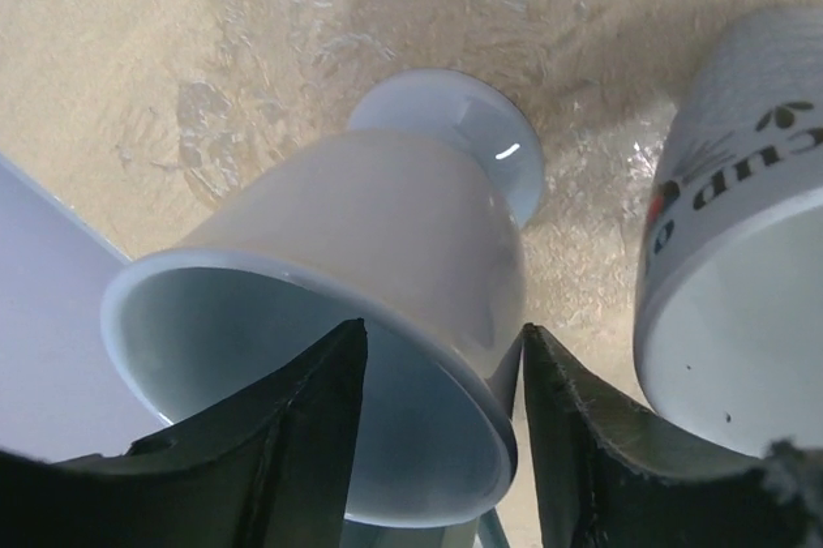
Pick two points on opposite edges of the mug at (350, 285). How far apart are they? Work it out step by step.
True span ≈ 8.1 cm
Edges: (268, 171), (501, 495)
Apparent span = √((501 − 268)² + (495 − 171)²) = 399 px
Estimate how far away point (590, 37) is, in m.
0.144
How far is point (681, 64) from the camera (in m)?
0.143
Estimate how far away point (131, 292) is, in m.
0.099
